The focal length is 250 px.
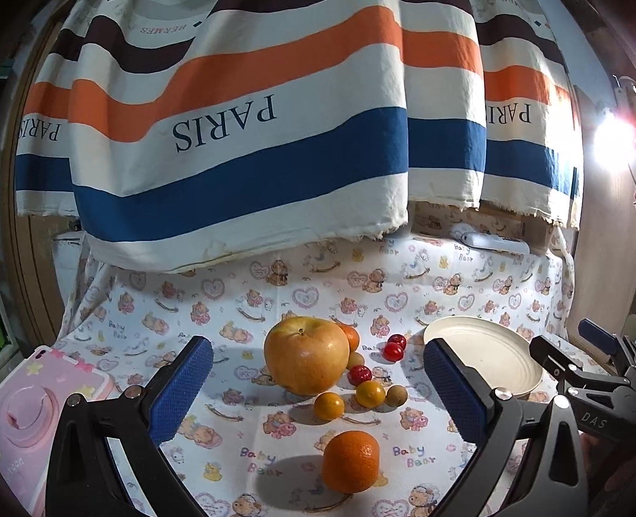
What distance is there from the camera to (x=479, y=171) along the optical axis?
0.247m

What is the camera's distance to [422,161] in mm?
270

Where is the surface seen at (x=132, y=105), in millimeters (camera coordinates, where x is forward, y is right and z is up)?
(224, -254, 213)

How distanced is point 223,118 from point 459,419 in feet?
1.034

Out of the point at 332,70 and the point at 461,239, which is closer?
the point at 332,70

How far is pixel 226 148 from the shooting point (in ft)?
0.788

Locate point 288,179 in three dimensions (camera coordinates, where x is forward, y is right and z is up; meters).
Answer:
(0.243, -0.030, 0.080)

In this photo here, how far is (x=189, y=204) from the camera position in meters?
0.246

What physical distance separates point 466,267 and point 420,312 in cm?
10.0

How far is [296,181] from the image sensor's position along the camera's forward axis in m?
0.243

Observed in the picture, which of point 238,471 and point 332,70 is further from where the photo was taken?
point 332,70

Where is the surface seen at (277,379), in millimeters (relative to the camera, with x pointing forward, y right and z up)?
(212, -37, -112)

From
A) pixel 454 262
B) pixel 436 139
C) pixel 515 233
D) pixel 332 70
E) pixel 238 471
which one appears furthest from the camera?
pixel 515 233

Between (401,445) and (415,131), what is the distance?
33.5 cm

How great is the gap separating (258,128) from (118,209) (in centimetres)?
18.8

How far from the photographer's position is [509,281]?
34.9cm

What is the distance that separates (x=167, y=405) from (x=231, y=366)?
223mm

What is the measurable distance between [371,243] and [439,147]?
0.498 feet

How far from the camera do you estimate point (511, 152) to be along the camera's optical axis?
284 millimetres

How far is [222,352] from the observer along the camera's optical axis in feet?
0.938

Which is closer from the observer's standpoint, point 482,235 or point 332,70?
point 332,70

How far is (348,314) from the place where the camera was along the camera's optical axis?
13.54 inches

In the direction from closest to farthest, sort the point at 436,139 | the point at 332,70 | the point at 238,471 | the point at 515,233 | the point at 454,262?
the point at 238,471, the point at 332,70, the point at 436,139, the point at 454,262, the point at 515,233
